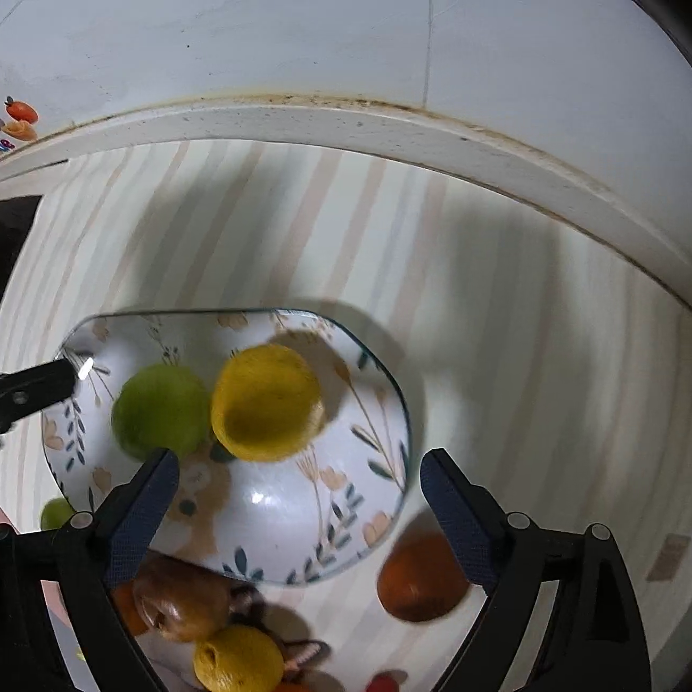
> How wide does the yellow citrus near <266, 397> measure, in millimetres?
A gripper closing on the yellow citrus near <266, 397> needs an opening of about 51 millimeters.
> Distance from camera: which is greater, the floral plate or the yellow citrus near <266, 397>?
Between the floral plate and the yellow citrus near <266, 397>, the one lying at greater depth is the floral plate.
> Give me the range from the camera to the bright glossy orange near <423, 582>. Answer in millimetres.
The scene depth at the bright glossy orange near <423, 582> is 127 millimeters.
